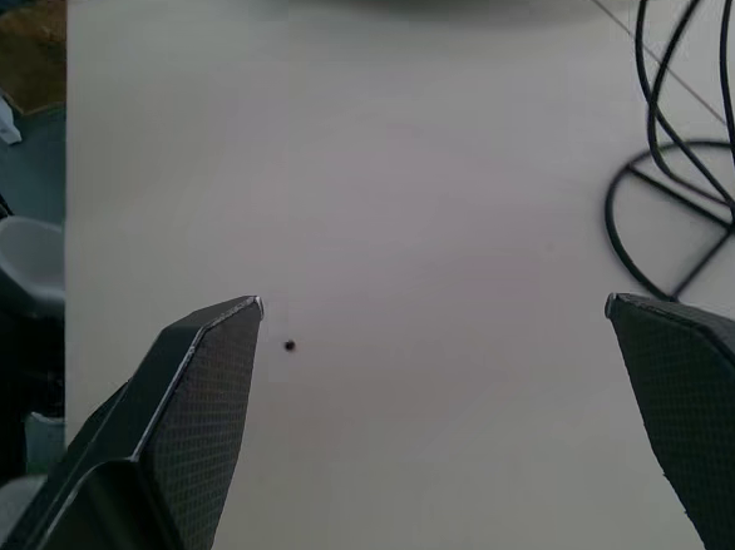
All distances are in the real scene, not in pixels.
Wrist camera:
I'm wondering how far pixel (728, 548) is from pixel (42, 311). -> Straight line: 48.4 cm.
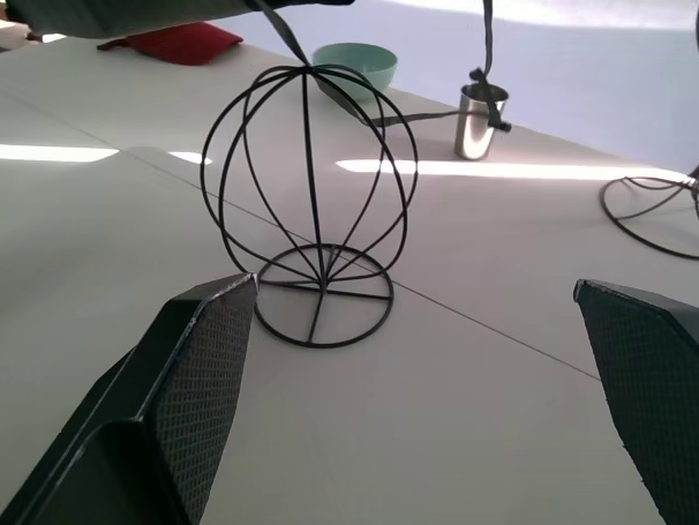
I'm wondering how far pixel (253, 278) is from pixel (220, 47). -> Straight line: 71.7 cm.
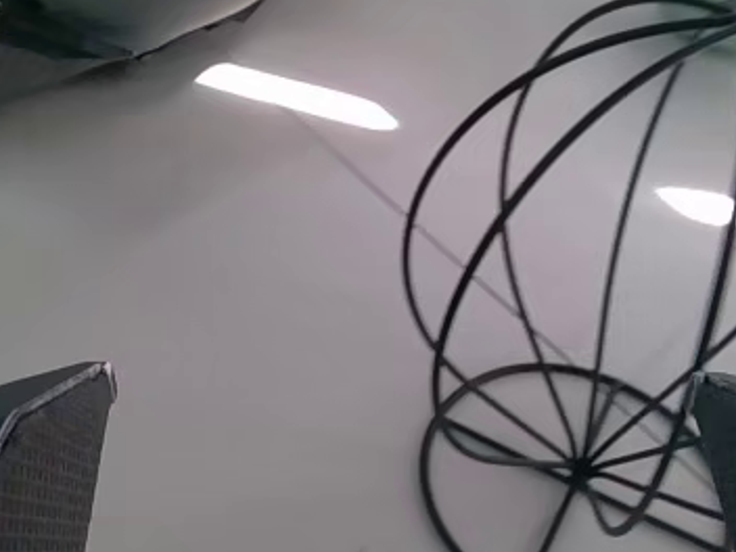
I'm wondering how far pixel (490, 387) is from pixel (216, 74). -> Straight line: 26.6 cm.
